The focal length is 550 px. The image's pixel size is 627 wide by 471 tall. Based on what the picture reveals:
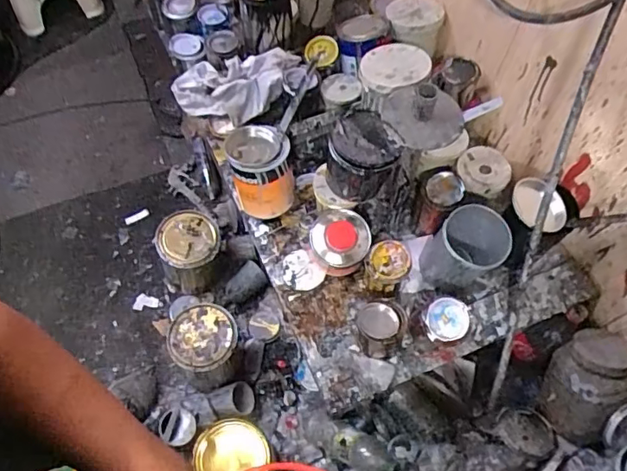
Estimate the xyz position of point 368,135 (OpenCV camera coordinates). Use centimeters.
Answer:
(9.1, -16.4, 90.5)

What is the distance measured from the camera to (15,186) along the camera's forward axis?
1.707 meters

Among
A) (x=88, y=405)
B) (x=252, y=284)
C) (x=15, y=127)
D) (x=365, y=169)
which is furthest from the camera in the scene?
(x=15, y=127)

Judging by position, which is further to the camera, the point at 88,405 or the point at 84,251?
the point at 84,251

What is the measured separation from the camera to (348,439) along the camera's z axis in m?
1.166

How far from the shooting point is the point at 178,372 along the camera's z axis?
1.419 metres

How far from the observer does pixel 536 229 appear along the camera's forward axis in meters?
0.844

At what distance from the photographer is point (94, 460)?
42.7cm

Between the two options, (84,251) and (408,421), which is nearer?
(408,421)

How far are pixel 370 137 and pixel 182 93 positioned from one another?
0.467 metres

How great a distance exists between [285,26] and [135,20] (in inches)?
50.14

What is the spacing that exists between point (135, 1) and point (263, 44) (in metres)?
1.141

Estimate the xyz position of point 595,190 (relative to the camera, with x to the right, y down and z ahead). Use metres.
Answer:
(0.458, -0.073, 0.910)

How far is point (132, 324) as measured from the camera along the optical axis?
153.2 centimetres

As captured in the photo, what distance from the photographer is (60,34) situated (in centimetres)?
206.6

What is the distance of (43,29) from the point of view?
6.753 feet

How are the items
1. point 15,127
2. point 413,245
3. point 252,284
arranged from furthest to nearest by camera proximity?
point 15,127, point 252,284, point 413,245

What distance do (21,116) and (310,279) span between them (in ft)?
4.760

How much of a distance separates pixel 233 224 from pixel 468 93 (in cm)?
86.3

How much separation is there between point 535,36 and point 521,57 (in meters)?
0.067

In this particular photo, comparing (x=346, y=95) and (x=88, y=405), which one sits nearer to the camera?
(x=88, y=405)

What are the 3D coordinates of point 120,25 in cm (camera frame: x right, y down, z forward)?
(-78.7, -85.5, 219.9)

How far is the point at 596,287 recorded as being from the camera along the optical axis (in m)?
0.985
